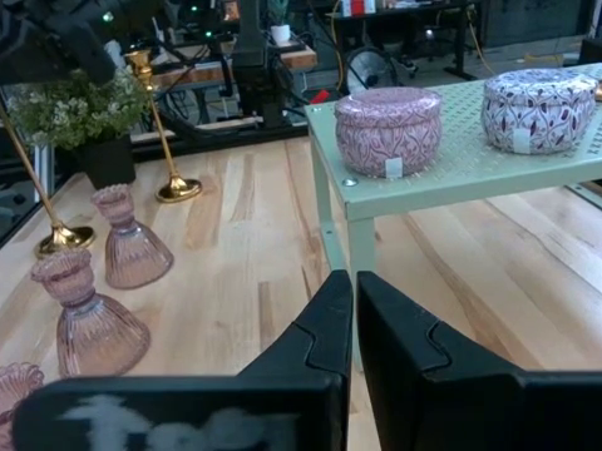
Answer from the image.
How far away from the viewer does the spot at pixel (597, 134) sit?
a. 10 inches
b. 17 inches
c. 3 inches
d. 6 inches
a
What's the z-distance of the spot at pixel (152, 102) from the camera?
a. 22 inches
b. 90 inches
c. 45 inches
a
For this image, determine the depth of the spot at pixel (35, 332).
a. 15 inches
b. 28 inches
a
how far away is the spot at pixel (102, 63) from the camera in this shot
a. 50 inches
b. 28 inches
c. 15 inches
c
Which one is more distant from the lens: the spot at pixel (469, 46) or the spot at pixel (235, 238)?
a. the spot at pixel (235, 238)
b. the spot at pixel (469, 46)
b
Checking: how far is the spot at pixel (102, 63) from the spot at pixel (35, 332)?
a. 3 inches
b. 10 inches
c. 5 inches
b
how far is it the spot at pixel (469, 46) to the spot at pixel (235, 238)
a. 289 inches
b. 151 inches
b
